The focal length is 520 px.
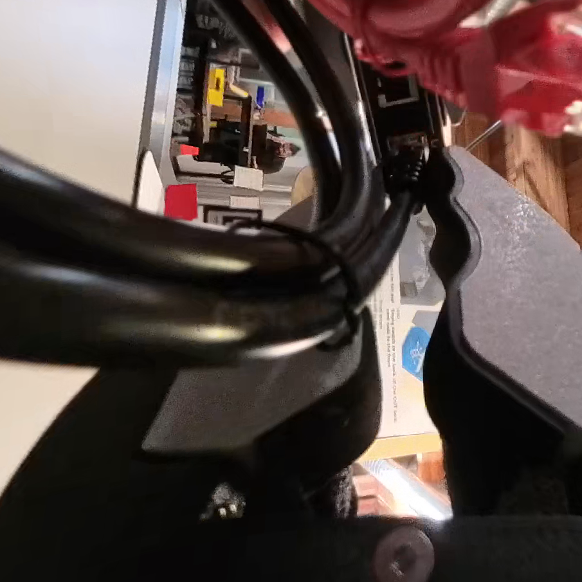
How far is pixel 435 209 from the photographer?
11.4 centimetres

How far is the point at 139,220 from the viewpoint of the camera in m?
0.060

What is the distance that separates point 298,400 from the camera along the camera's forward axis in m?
0.074

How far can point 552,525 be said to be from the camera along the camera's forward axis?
5.3cm

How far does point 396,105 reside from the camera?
4.54 inches

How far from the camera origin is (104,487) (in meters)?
0.071

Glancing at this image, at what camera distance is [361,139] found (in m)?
0.096

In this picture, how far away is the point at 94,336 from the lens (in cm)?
5.6
